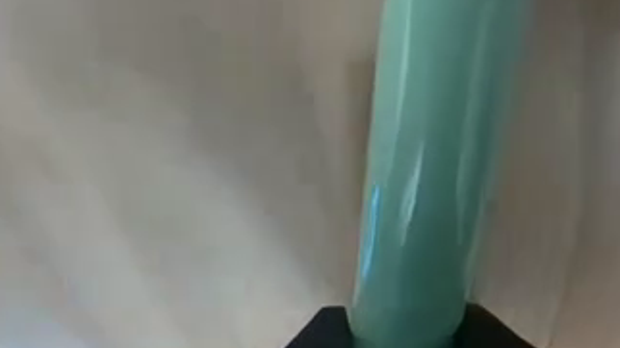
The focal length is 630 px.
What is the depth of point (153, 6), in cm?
7.1
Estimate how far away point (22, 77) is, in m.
0.080
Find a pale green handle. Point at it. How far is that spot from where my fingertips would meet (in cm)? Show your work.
Where the fingertips would meet: pixel (406, 338), depth ≈ 11.0 cm
Pale green handle: pixel (432, 166), depth ≈ 7.5 cm
Ahead = object depth - fingertip depth = 7.5 - 11.0 = -3.5 cm
Right of the fingertips ≈ 0.0 cm
Down from the fingertips ≈ -2.7 cm
Total distance = √(ahead² + right² + down²) = √((-3.5)² + 0.0² + (-2.7)²) = 4.4 cm
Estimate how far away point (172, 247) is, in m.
0.104
